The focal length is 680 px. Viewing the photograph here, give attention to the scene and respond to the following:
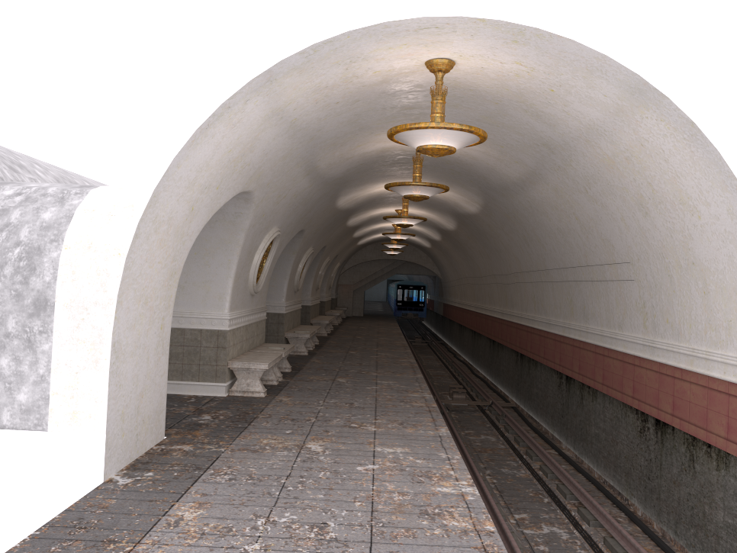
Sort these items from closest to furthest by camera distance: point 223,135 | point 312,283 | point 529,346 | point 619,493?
point 223,135
point 619,493
point 529,346
point 312,283

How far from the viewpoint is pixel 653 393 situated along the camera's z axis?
8220mm

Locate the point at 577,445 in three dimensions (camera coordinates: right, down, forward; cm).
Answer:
(355, 288, 1152)

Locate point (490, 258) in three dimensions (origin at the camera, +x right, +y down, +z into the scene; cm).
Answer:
(334, -48, 1855)

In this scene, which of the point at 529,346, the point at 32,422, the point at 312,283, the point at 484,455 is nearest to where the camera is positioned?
the point at 32,422

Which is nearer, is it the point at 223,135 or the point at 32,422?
the point at 223,135

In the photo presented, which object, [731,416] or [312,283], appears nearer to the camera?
[731,416]

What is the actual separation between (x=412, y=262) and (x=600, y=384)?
2506cm

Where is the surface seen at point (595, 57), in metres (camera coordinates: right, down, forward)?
(1.93, -1.86, 5.74)

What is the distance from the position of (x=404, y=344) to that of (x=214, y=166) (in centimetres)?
1414

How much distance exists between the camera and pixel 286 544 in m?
4.48

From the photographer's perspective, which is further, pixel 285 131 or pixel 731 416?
pixel 285 131

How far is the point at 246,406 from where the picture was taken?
9225mm

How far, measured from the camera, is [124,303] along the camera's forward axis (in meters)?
5.84

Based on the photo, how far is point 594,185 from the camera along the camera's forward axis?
27.7 feet

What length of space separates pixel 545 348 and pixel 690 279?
6622 millimetres

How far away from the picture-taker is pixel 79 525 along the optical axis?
183 inches

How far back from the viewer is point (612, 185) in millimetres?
7983

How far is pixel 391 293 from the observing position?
5536cm

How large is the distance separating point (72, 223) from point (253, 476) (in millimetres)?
3672

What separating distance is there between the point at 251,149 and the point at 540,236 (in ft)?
22.1

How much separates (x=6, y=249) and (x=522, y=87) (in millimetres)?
5853

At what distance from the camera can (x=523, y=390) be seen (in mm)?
15842
